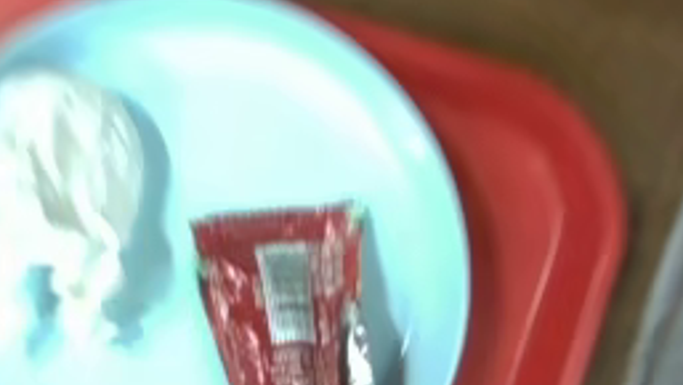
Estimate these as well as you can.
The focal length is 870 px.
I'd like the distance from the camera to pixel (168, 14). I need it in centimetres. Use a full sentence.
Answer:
The z-distance from the camera to pixel (168, 14) is 27.6 cm.
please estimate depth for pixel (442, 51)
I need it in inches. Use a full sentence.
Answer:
The camera sees pixel (442, 51) at a depth of 11.2 in.
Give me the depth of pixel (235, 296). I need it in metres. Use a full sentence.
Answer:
Pixel (235, 296) lies at roughly 0.271 m from the camera.
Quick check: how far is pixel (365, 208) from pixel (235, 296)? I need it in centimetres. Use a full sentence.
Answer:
The vector from pixel (365, 208) to pixel (235, 296) has a length of 5.0 cm.
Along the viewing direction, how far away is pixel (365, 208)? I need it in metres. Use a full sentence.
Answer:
The depth of pixel (365, 208) is 0.283 m.
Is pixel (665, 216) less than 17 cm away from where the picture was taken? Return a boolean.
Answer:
False
